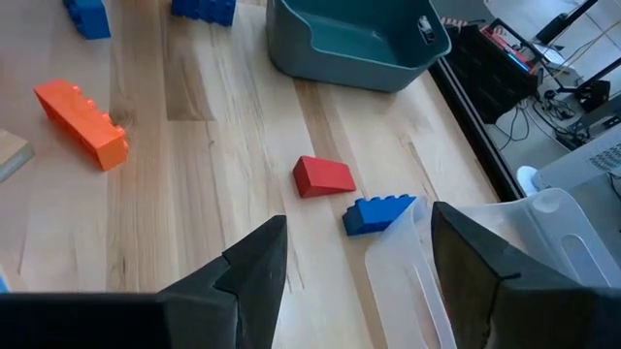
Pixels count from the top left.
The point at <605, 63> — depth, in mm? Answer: Depth: 2602 mm.
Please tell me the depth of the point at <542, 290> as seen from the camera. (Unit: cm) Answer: Maybe 6.1 cm.
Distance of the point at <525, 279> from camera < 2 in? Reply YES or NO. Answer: NO.
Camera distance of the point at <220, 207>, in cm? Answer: Maybe 25.3 cm.
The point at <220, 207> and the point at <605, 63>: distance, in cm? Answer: approx 356.1 cm
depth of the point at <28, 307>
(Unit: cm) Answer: I'd estimate 3.5 cm.
